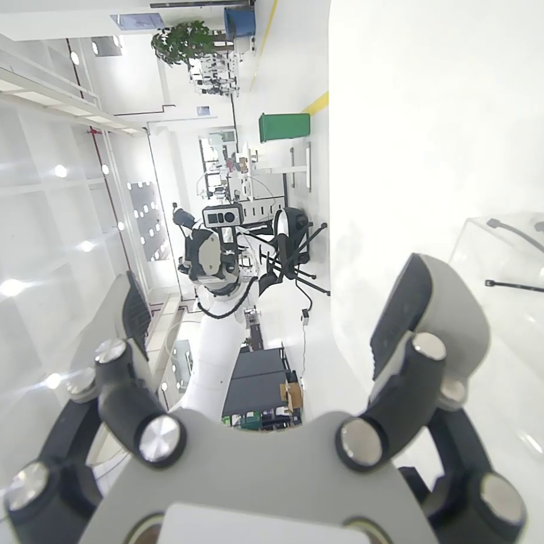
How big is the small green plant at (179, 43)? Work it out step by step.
True span ≈ 103.6 cm
Edges: (155, 51), (212, 34)
Apparent span = sqrt((212 - 155)^2 + (51 - 34)^2) = 59 px
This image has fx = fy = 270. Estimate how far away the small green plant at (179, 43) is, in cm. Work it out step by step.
Distance from the camera = focal length * true span / apparent span = 270 * 103.6 / 59 = 474.1 cm
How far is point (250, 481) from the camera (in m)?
0.052
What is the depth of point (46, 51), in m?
5.415
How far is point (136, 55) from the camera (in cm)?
613.8
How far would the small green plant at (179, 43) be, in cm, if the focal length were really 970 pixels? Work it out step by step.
Distance from the camera = focal length * true span / apparent span = 970 * 103.6 / 59 = 1703.3 cm
